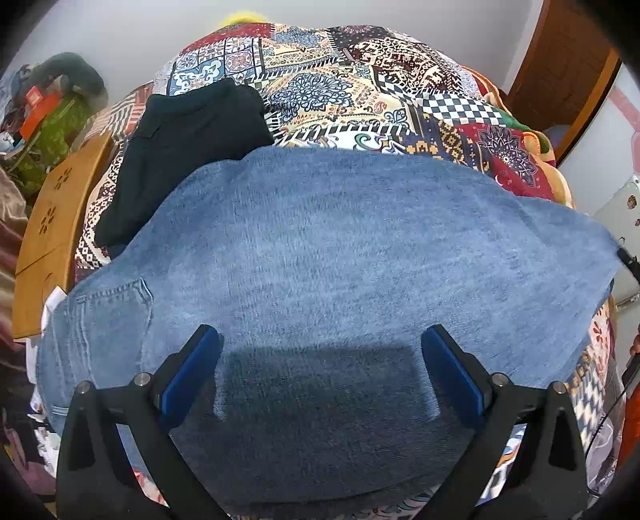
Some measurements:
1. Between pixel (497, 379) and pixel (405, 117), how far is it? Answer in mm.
About 281 mm, straight-line.
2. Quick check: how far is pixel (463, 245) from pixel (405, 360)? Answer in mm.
About 80 mm.
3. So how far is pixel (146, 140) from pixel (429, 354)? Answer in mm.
The distance is about 401 mm.
